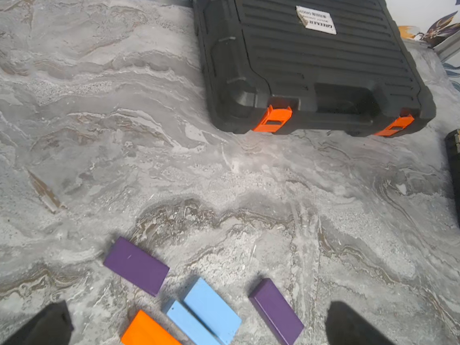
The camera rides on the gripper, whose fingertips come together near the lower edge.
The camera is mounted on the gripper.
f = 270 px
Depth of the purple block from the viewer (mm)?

268

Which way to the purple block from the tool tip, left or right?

left

